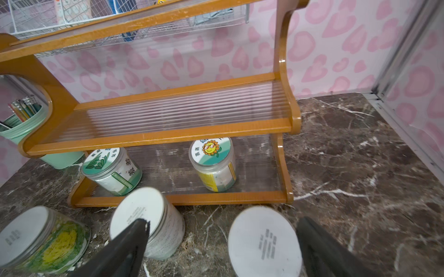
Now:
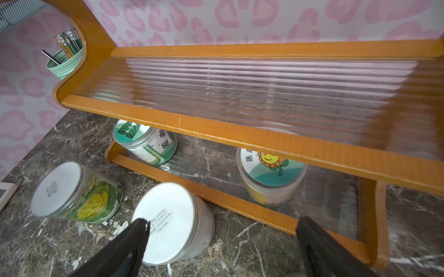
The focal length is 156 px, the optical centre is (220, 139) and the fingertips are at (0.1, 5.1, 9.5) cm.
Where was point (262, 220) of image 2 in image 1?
[218, 201]
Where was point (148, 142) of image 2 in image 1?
[116, 170]
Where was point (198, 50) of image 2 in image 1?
[151, 94]
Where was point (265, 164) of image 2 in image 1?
[208, 154]
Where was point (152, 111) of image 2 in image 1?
[120, 137]
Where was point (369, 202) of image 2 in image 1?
[278, 164]
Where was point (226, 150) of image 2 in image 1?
[186, 165]
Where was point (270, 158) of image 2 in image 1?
[210, 150]
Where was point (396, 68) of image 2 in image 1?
[269, 85]
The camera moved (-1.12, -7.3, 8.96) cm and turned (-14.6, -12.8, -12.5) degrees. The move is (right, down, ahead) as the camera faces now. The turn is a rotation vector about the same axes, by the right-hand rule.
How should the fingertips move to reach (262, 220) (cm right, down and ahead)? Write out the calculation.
Match in image 1: (218, 201)
Lens distortion: small
With the camera's turn undone = (218, 201) rotated by (14.6, 12.8, 12.5) degrees = (244, 161)
Disparity in y = 161 - 220 = -59 px
Pixels from centre = 161 - 139 = 22 px
Depth = (focal length × move down - pixels from centre × move ahead) / disparity = (156 × (-7.3) - 22 × 8.96) / (-59) = (-1138.8 - 197.12) / (-59) = -1335.92 / (-59) = 22.6 cm
Right of the camera ≈ 6.1 cm
Down from the camera ≈ 11.1 cm
From the fingertips = (right, down, depth) - fingertips = (6.1, 11.1, 22.6) - (0.1, 5.1, 9.5) = (6.0, 6.0, 13.1) cm
Between the fingers? no
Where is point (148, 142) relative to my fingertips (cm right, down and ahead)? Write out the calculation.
Match in image 1: (116, 170)
Lens distortion: small, but non-square pixels can throw off triangulation
Estimated depth ≈ 27.5 cm
Right of the camera = (x - centre x) × depth / focal length = (148 - 220) × 27.5 / 156 = -12.7 cm
Down from the camera = (y - centre y) × depth / focal length = (142 - 139) × 27.5 / 156 = 0.5 cm
From the fingertips = (right, down, depth) - fingertips = (-12.7, 0.5, 27.5) - (0.1, 5.1, 9.5) = (-12.8, -4.6, 18.0) cm
Between the fingers? no
